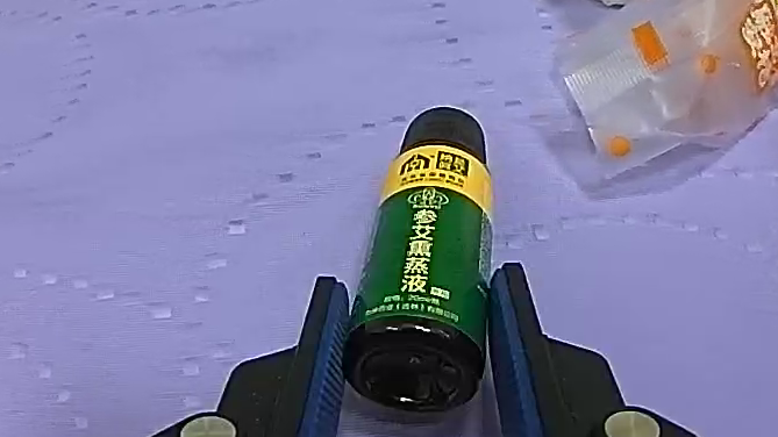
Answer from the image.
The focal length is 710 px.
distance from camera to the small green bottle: 10.8 cm
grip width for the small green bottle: 2.1 cm
